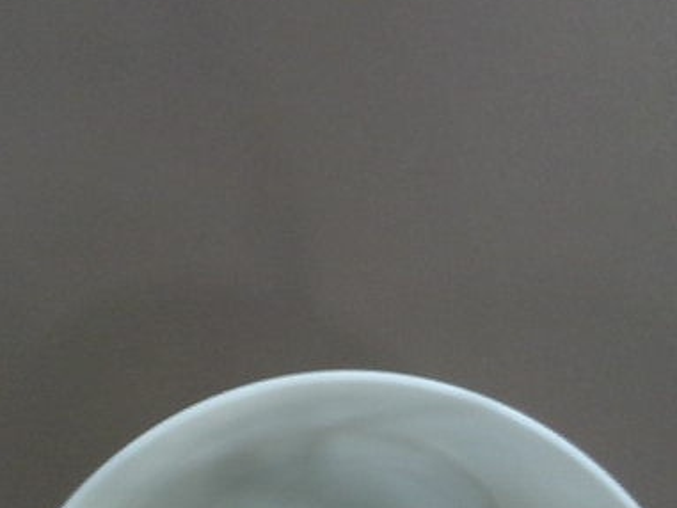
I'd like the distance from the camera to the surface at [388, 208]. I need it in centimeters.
18.9 centimeters
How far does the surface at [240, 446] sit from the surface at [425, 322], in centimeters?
5.1 centimeters
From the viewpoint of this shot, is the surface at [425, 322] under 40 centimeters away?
Yes
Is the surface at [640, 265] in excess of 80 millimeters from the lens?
Yes
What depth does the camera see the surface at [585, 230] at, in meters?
0.191 meters
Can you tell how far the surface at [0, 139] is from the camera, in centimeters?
18.5 centimeters
